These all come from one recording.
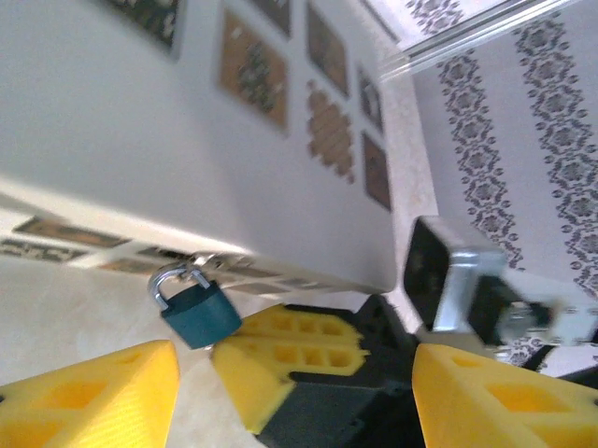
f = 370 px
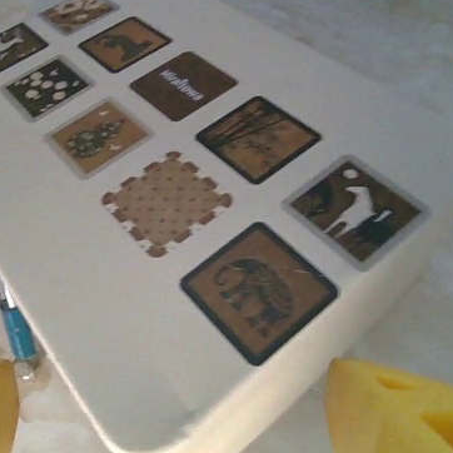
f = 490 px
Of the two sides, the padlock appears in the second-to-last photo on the left.
